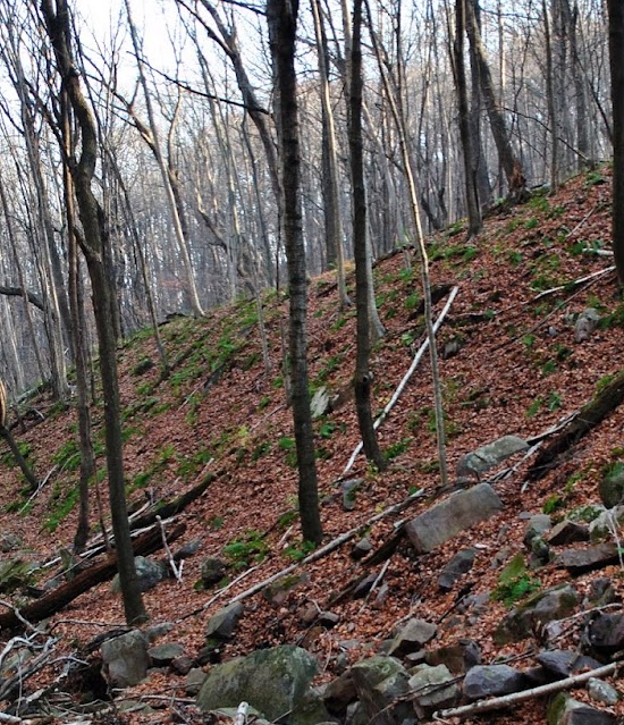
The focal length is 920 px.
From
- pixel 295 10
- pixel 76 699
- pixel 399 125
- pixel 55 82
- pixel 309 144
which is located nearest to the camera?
pixel 76 699

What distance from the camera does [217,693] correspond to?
26.2 ft

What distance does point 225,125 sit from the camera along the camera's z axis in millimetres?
30208

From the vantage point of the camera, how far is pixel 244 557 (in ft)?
38.7

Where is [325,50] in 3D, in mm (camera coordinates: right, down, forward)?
(181, -4777, 14970)

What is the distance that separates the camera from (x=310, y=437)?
10.9 meters

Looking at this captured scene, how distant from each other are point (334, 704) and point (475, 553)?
2.40m

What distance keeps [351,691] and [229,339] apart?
1659 cm

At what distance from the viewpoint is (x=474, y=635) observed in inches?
304

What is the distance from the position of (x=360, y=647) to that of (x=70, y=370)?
23.8 metres

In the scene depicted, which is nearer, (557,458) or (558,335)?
(557,458)

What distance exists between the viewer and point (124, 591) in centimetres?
1111

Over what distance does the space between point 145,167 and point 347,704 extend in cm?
4410

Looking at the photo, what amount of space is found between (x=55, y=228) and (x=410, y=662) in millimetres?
18537

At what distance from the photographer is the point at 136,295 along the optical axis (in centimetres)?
3493

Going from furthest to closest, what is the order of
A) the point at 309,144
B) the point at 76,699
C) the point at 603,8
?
1. the point at 309,144
2. the point at 603,8
3. the point at 76,699

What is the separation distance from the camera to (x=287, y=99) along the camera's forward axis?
10.6 m

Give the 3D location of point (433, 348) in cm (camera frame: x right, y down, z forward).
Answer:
(142, -14, 1095)

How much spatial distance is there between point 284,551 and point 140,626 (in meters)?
1.98

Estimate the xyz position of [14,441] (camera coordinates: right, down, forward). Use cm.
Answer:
(-748, 200, 2279)

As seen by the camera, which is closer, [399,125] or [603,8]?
[399,125]

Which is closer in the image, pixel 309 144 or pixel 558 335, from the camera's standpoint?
pixel 558 335

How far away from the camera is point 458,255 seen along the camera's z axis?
18.2 metres
